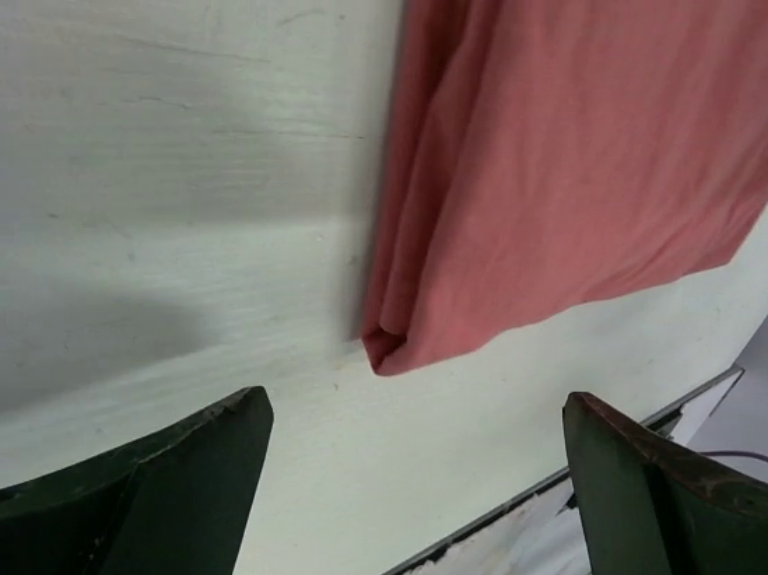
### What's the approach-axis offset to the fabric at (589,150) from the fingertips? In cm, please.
In the pointing direction, the distance still to close between the jaws and the fabric at (589,150) is 7.2 centimetres.

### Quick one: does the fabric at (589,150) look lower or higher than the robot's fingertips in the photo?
The fabric at (589,150) is higher in the photo.

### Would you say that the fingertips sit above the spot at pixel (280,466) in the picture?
Yes.

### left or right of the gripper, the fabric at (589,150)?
Horizontally, the fabric at (589,150) is offset from the gripper to the right.

